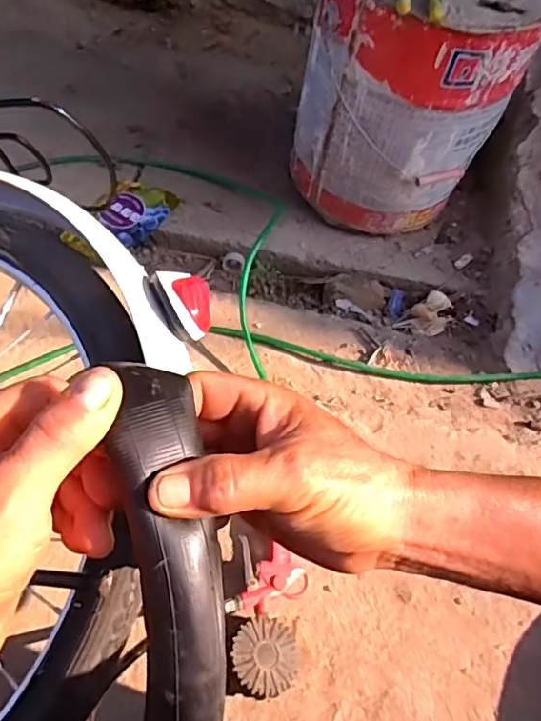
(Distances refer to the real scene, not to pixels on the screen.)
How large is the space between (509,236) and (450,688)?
0.60 meters

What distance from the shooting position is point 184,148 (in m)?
0.95

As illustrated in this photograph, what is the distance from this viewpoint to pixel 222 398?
275 millimetres

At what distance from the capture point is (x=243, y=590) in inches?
22.76

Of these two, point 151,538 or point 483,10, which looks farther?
point 483,10

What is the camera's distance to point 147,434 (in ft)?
0.80

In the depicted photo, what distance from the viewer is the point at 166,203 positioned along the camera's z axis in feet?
2.91

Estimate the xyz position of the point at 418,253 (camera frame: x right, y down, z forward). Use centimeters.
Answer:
(23.0, -16.6, 86.6)

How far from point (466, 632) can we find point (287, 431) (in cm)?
47.2

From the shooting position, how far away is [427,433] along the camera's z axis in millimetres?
718

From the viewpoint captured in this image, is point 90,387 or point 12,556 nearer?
point 12,556

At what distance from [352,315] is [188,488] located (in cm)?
64.8

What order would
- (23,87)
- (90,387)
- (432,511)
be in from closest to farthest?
(90,387) < (432,511) < (23,87)

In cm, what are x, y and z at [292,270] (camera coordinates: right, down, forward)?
(3.4, -14.1, 86.0)

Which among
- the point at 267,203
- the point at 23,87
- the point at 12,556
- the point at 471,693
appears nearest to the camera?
the point at 12,556

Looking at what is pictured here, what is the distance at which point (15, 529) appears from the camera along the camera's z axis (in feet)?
0.65

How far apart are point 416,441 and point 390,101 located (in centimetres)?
42.2

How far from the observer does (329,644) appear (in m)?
0.59

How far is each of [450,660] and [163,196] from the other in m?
0.75

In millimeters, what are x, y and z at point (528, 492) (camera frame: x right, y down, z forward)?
(123, 63, 270)

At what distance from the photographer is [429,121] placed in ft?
2.25

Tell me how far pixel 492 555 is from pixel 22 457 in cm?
21.2

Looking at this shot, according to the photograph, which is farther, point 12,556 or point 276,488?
point 276,488
